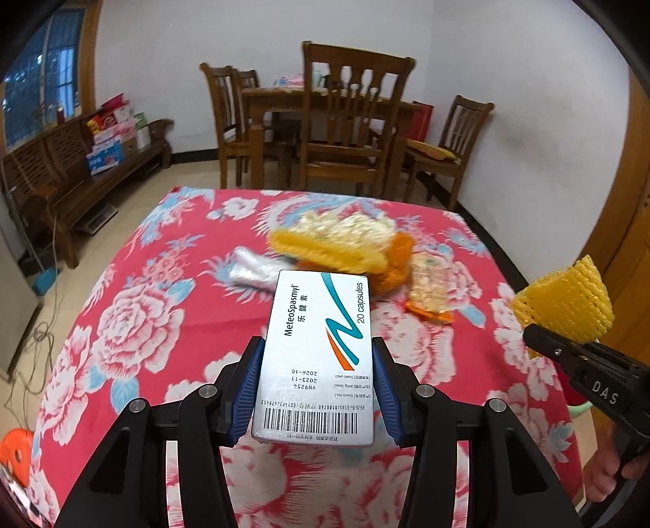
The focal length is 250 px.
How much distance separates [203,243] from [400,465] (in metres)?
0.322

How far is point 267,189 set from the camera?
5.536 feet

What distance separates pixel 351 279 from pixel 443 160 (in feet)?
5.363

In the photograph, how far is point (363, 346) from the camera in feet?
0.369

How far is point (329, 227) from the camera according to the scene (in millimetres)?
261

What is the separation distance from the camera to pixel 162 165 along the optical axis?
2102mm

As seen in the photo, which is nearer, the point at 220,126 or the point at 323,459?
the point at 323,459

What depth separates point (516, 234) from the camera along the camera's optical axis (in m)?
1.086

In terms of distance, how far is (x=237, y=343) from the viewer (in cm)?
20.4

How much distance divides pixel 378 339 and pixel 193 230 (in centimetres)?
31.0

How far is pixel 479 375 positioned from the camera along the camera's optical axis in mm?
192

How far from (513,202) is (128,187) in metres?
3.063

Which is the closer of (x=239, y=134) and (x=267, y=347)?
(x=267, y=347)

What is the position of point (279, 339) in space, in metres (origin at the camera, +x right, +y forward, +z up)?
(-0.018, 0.112, -0.028)

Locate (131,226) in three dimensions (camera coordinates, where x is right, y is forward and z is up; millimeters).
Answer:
(-1274, 1325, 352)

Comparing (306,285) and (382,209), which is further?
(382,209)

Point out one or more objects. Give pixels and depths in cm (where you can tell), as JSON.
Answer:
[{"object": "medicine box", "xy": [317, 358], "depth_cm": 10.8}, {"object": "clear plastic wrapper", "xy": [252, 268]}, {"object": "table", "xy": [134, 325], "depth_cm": 19.9}]

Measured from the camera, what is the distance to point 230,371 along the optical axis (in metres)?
0.091
